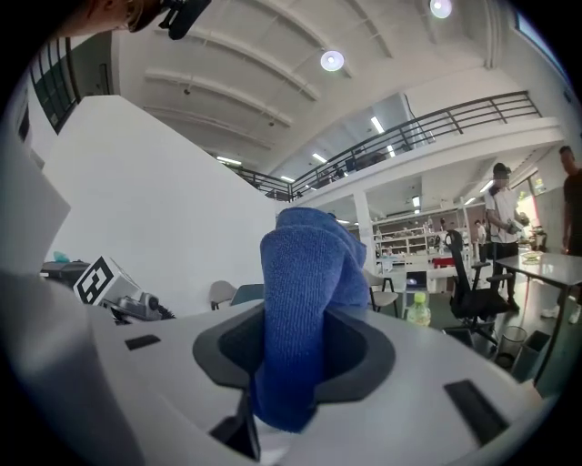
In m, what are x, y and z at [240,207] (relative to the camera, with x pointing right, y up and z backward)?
(-0.830, 0.393, -2.020)

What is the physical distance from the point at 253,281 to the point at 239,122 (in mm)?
5933

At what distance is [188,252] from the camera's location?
1.406 metres

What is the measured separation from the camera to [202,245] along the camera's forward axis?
154.6 centimetres

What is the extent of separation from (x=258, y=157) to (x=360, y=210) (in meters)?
5.889

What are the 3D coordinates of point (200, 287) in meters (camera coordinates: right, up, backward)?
(-1.148, -0.661, -1.427)

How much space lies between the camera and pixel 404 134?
84.05 inches

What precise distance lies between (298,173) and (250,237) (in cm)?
613.2

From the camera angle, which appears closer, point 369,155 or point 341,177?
point 369,155

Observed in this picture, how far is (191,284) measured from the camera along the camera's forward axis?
1.356 metres

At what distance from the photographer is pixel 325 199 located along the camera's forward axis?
11.913 feet

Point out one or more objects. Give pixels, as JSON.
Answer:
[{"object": "blue cloth", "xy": [306, 273]}]

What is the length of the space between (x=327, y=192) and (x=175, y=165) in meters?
3.301

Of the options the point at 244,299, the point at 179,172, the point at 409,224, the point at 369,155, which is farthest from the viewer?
the point at 409,224

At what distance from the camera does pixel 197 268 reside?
4.763 feet

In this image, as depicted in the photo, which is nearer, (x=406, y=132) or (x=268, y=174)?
(x=406, y=132)

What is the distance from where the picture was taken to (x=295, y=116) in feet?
14.499

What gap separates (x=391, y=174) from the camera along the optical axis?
7.770 feet
